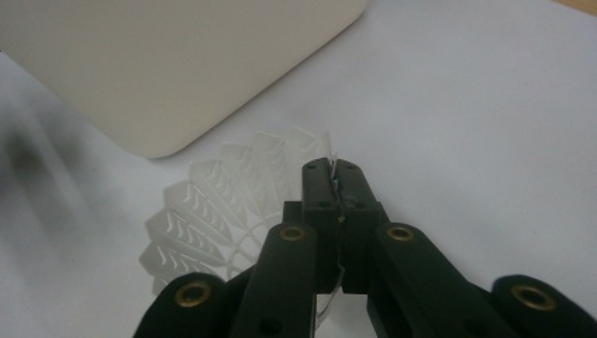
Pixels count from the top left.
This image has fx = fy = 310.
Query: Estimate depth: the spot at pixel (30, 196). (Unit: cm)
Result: The camera depth at the spot at pixel (30, 196) is 22.3 centimetres.
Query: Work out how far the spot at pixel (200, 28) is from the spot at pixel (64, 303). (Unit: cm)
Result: The distance separating the spot at pixel (200, 28) and the spot at pixel (64, 303) is roughly 18.2 centimetres.
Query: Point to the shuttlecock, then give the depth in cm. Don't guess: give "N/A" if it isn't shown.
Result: (233, 204), 17.0 centimetres
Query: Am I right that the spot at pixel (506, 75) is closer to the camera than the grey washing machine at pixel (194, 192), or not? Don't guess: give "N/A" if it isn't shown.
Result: N/A
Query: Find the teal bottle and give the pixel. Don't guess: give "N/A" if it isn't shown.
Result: N/A
